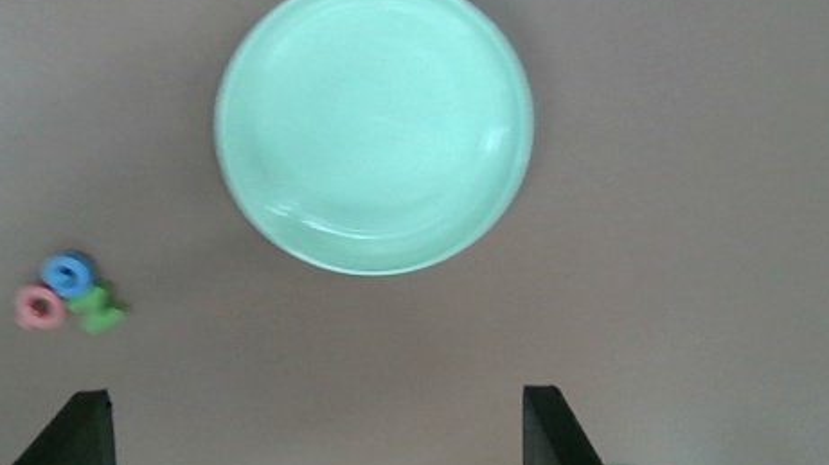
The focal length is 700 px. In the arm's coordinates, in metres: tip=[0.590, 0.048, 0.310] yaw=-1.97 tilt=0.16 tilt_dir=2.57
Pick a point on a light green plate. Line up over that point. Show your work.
Light green plate: at (373, 105)
Spot straight below the gripper: (355, 110)
Error right in the image ≈ 0.011 m
Error up in the image ≈ 0.004 m
Image right, in the arm's axes = (cos(yaw), sin(yaw)) = (cos(-1.97), sin(-1.97)) = (-0.389, -0.921)
Image up, in the arm's axes = (-sin(yaw), cos(yaw)) = (0.921, -0.389)
Move = error right × image right + error up × image up = 0.011 × (-0.389, -0.921) + 0.004 × (0.921, -0.389) = (-0.001, -0.012) m
New position = tip + move = (0.590, 0.048) + (-0.001, -0.012) = (0.589, 0.036) m
Length of the move = √((-0.001)² + (-0.012)²) = 0.012 m
Lined up before the move (within 0.02 m)? 0.012 < 0.02, so yes
